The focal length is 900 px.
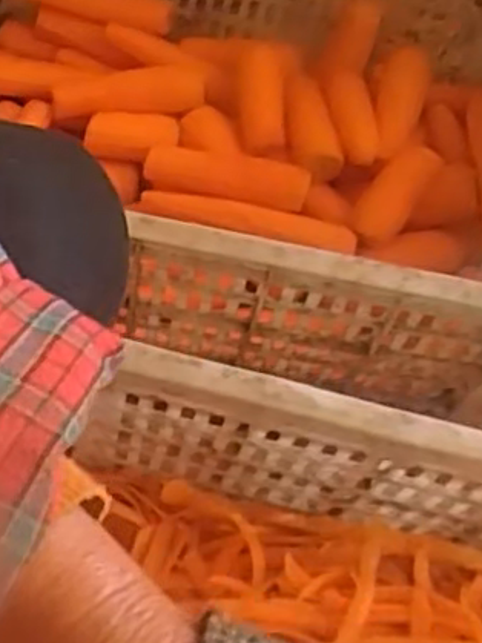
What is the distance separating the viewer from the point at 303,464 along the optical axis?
0.539 metres

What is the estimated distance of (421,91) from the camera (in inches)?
30.30

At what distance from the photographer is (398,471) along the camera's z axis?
52.0cm

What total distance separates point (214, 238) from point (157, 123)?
0.266m

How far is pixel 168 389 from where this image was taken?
475mm

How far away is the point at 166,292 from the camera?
568mm

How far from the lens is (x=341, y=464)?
0.526 meters

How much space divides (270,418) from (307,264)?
3.36 inches

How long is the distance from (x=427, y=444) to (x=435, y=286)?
8.8cm

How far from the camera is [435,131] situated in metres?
0.760

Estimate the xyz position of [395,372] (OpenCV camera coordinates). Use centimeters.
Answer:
(10.2, 3.2, 62.1)

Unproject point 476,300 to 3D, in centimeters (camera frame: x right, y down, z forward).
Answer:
(13.0, -1.3, 51.1)

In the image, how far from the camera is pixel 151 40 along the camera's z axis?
756 millimetres

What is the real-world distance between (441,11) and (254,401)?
417 millimetres

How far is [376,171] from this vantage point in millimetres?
722

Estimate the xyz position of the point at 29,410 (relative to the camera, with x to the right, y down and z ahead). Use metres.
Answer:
(-0.048, 0.020, 0.208)

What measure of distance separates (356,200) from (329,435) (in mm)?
305
